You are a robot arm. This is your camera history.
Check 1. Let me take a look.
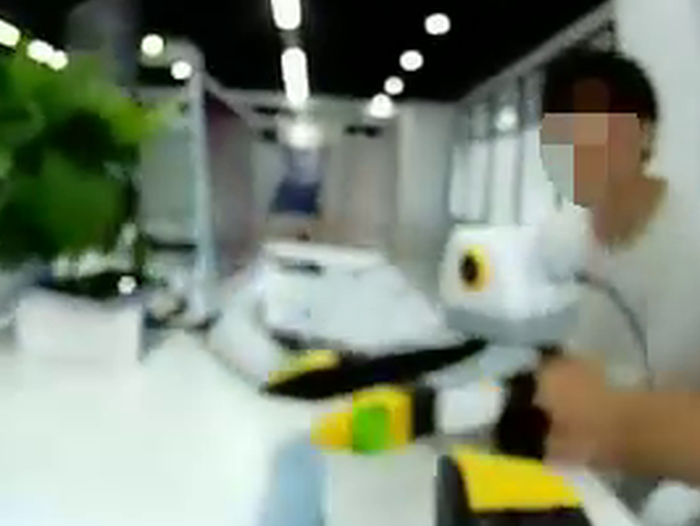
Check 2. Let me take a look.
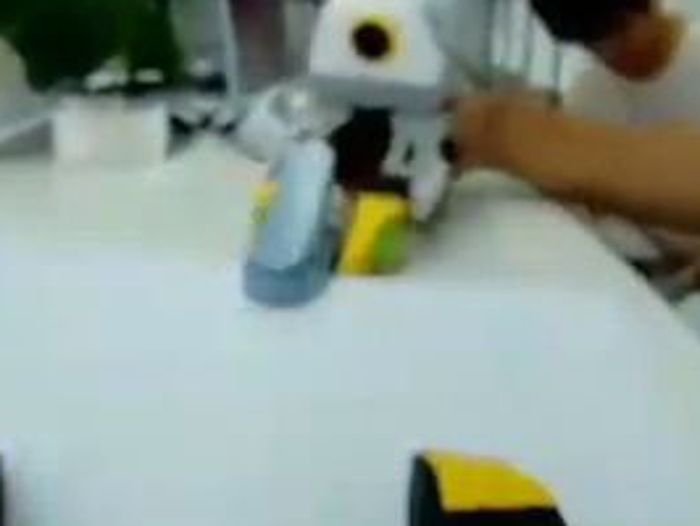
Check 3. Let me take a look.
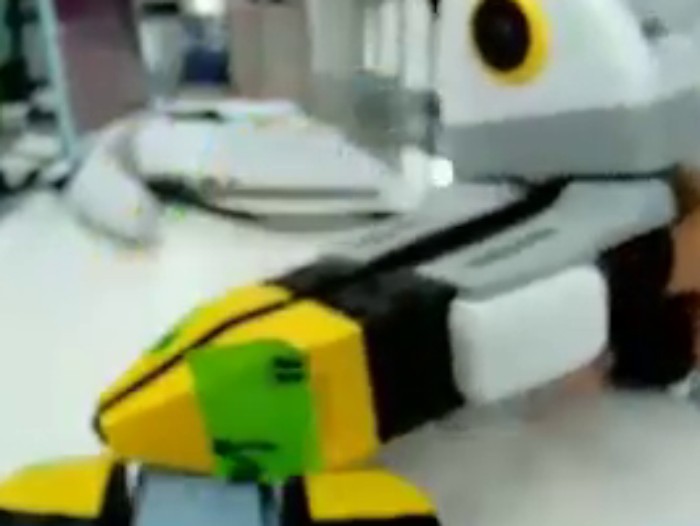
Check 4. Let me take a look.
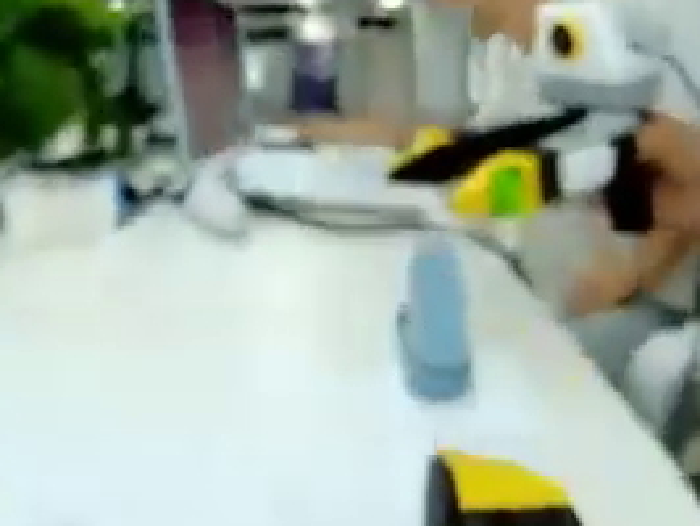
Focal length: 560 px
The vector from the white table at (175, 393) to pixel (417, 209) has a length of 40cm.
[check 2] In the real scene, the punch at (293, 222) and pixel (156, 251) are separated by 9cm, point to point.
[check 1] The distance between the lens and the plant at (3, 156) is 33cm.
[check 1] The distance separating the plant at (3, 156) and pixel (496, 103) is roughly 582cm.
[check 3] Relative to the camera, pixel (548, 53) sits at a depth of 13cm.
